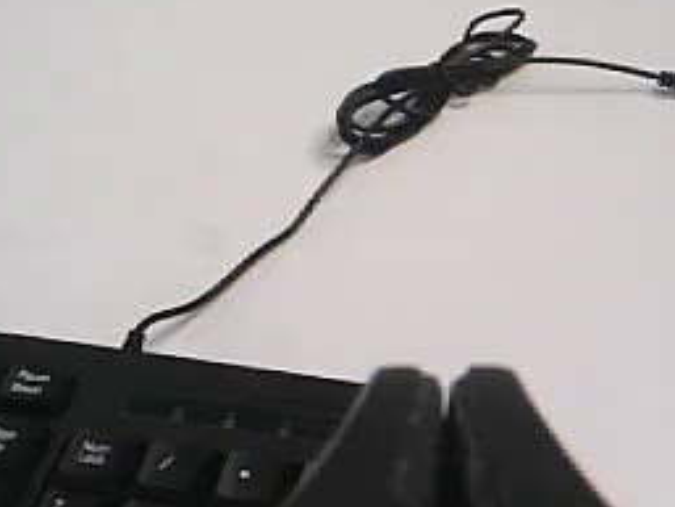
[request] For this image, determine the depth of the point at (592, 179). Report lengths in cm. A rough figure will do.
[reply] 46 centimetres.
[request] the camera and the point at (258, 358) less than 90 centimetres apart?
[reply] Yes.
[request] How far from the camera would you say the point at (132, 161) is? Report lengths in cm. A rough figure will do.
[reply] 47 centimetres.
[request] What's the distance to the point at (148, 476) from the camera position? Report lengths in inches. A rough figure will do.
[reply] 13 inches.
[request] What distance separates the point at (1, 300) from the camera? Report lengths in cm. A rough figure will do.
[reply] 41 centimetres.
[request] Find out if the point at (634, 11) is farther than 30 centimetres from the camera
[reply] Yes.
